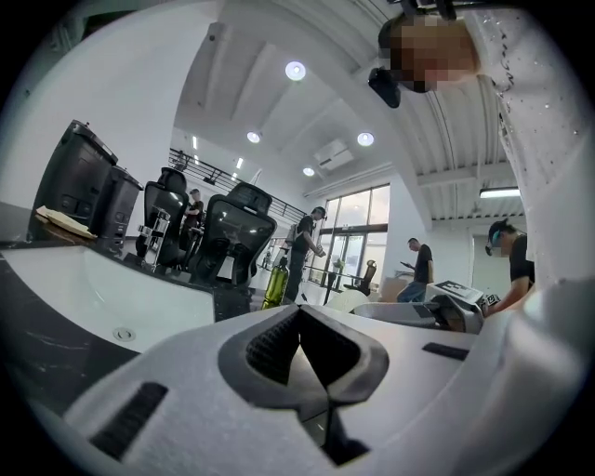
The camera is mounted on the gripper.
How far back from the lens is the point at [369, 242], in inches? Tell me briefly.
The distance between the lens and the point at [369, 242] is 174 in.
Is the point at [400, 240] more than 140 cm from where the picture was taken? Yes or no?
Yes
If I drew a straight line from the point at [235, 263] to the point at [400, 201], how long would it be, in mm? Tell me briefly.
A string stretched from the point at [235, 263] to the point at [400, 201] would measure 4703 mm.
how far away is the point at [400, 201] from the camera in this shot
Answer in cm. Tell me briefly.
The estimated depth of the point at [400, 201] from the camera is 372 cm.
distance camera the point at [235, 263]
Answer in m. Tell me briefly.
The depth of the point at [235, 263] is 0.98 m.
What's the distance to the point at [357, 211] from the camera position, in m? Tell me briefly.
The camera is separated from the point at [357, 211] by 5.13 m.
